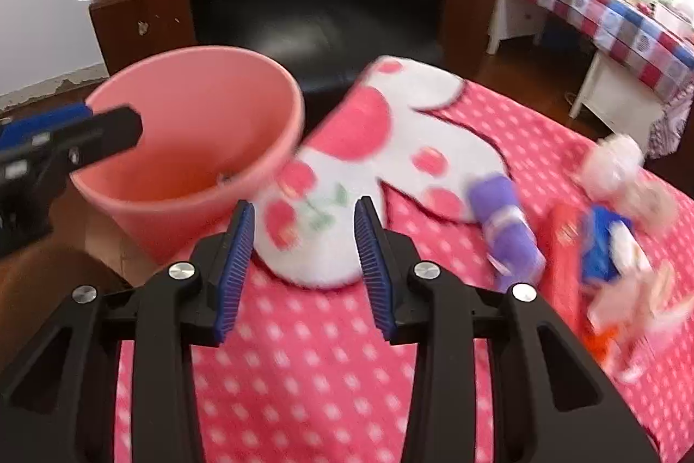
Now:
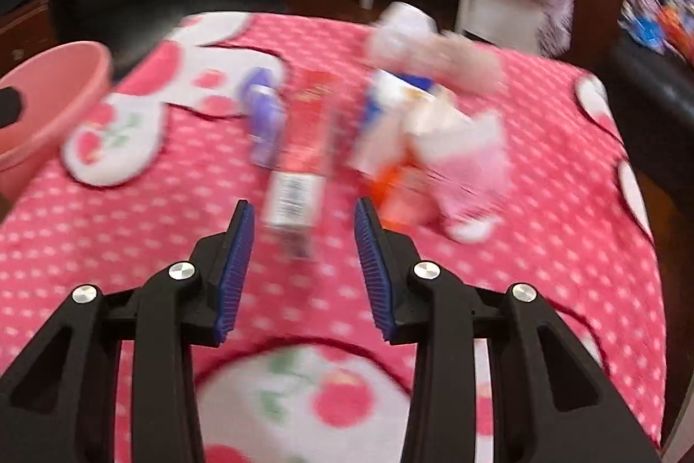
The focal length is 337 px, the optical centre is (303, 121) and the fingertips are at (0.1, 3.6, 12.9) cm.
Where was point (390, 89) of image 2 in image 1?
[626, 246]
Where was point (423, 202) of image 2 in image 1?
[620, 354]
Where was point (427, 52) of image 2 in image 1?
[637, 195]
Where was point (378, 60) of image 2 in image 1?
[591, 184]
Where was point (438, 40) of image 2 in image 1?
[645, 183]
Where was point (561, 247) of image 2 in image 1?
[666, 387]
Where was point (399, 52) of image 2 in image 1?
[616, 186]
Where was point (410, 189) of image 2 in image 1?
[617, 343]
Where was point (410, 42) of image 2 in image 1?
[627, 180]
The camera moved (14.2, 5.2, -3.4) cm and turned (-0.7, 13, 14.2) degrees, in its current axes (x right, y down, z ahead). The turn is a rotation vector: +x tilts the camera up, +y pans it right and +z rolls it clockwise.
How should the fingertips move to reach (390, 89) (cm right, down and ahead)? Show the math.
In image 1: (626, 246)
Lens distortion: too large to triangulate
Estimated depth ≈ 22.2 cm
Right of the camera ≈ 5.9 cm
Down from the camera ≈ -2.2 cm
From the fingertips = (right, down, depth) - fingertips = (5.9, -2.2, 22.2) - (0.1, 3.6, 12.9) = (5.8, -5.8, 9.3) cm
Between the fingers? no
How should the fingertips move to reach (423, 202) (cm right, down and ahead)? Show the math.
In image 1: (620, 354)
Lens distortion: too large to triangulate
Estimated depth ≈ 18.1 cm
Right of the camera ≈ 6.9 cm
Down from the camera ≈ 4.7 cm
From the fingertips = (right, down, depth) - fingertips = (6.9, 4.7, 18.1) - (0.1, 3.6, 12.9) = (6.8, 1.1, 5.2) cm
Between the fingers? no
